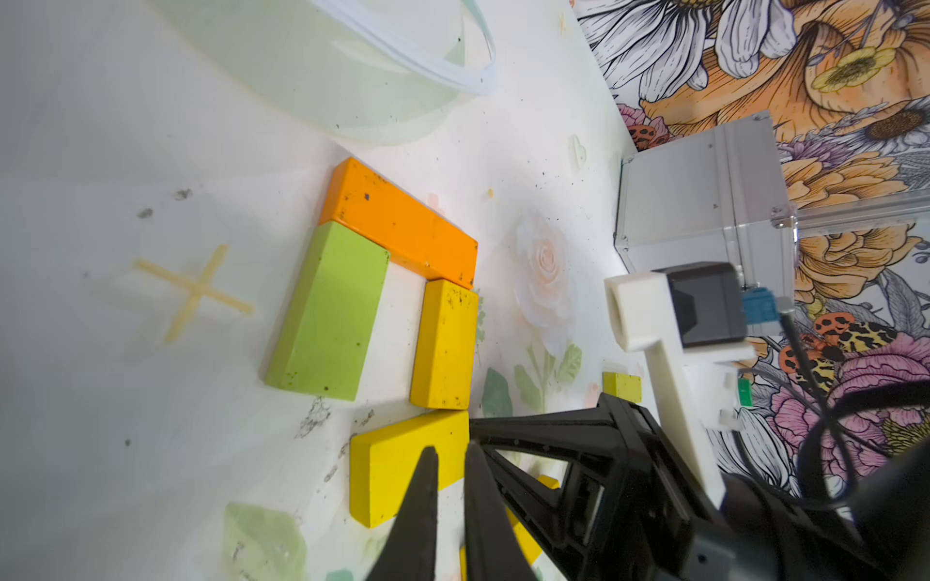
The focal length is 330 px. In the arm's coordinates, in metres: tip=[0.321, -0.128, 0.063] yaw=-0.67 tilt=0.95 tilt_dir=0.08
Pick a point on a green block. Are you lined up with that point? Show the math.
Green block: pixel (317, 359)
Where the gripper would land if lowered vertically: (350, 422)
Gap right in the picture: about -0.021 m
Gap up in the picture: about 0.027 m
Picture right, in the arm's axes = (cos(yaw), sin(yaw)) = (cos(-0.67), sin(-0.67)) = (0.784, -0.621)
Picture up, in the arm's axes = (-sin(yaw), cos(yaw)) = (0.621, 0.784)
Move = gap right * picture right + gap up * picture up = -0.021 * (0.784, -0.621) + 0.027 * (0.621, 0.784) = (0.000, 0.034) m
Goal = tip + move = (0.321, -0.128) + (0.000, 0.034) = (0.321, -0.094) m
Distance to move = sqrt(0.000^2 + 0.034^2) = 0.034 m
Lined up (within 0.02 m)? 0.034 >= 0.02, so no
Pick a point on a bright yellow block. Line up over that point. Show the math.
Bright yellow block: pixel (441, 388)
Where the gripper would land if lowered vertically: (350, 422)
Gap right in the picture: about 0.039 m
Gap up in the picture: about 0.009 m
Picture right, in the arm's axes = (cos(yaw), sin(yaw)) = (cos(-0.67), sin(-0.67)) = (0.784, -0.621)
Picture up, in the arm's axes = (-sin(yaw), cos(yaw)) = (0.621, 0.784)
Move = gap right * picture right + gap up * picture up = 0.039 * (0.784, -0.621) + 0.009 * (0.621, 0.784) = (0.036, -0.017) m
Goal = tip + move = (0.321, -0.128) + (0.036, -0.017) = (0.357, -0.145) m
Distance to move = sqrt(0.036^2 + (-0.017)^2) = 0.040 m
Lined up already (within 0.02 m)? 0.040 >= 0.02, so no
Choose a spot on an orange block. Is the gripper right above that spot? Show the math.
Orange block: pixel (366, 202)
Where the gripper would land if lowered vertically: (350, 422)
Gap right in the picture: about -0.003 m
Gap up in the picture: about 0.086 m
Picture right, in the arm's axes = (cos(yaw), sin(yaw)) = (cos(-0.67), sin(-0.67)) = (0.784, -0.621)
Picture up, in the arm's axes = (-sin(yaw), cos(yaw)) = (0.621, 0.784)
Move = gap right * picture right + gap up * picture up = -0.003 * (0.784, -0.621) + 0.086 * (0.621, 0.784) = (0.051, 0.069) m
Goal = tip + move = (0.321, -0.128) + (0.051, 0.069) = (0.372, -0.059) m
Distance to move = sqrt(0.051^2 + 0.069^2) = 0.086 m
Lined up (within 0.02 m)? 0.086 >= 0.02, so no
